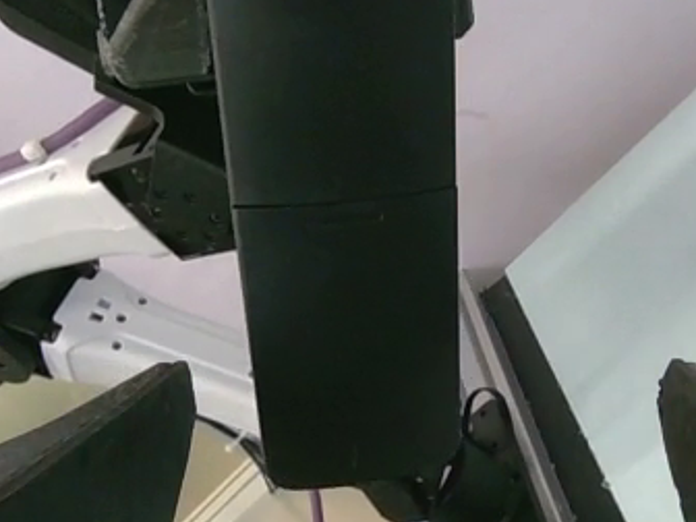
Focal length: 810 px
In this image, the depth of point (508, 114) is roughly 29.7 in.
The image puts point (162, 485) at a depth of 5.3 in.
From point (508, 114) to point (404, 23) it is 25.6 in.
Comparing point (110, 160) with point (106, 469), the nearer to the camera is point (106, 469).
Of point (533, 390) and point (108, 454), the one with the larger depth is point (533, 390).
